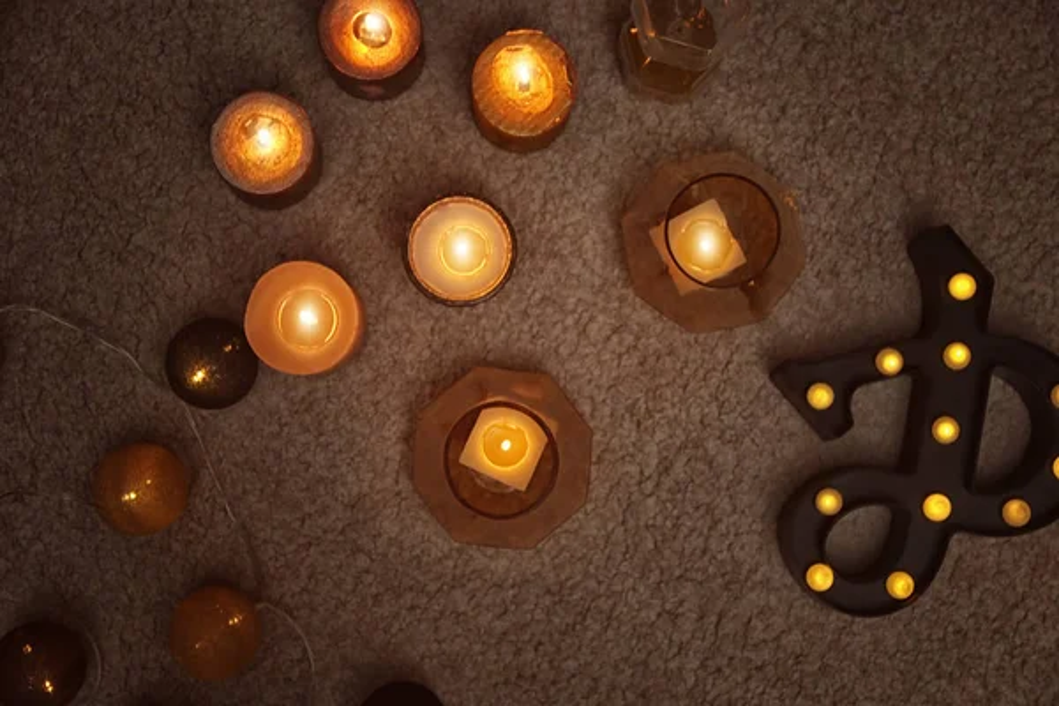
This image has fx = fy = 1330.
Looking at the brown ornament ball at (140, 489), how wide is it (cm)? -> 6.0 centimetres
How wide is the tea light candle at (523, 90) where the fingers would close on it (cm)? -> 6.4 centimetres
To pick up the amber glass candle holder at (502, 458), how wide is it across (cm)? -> 11.0 centimetres
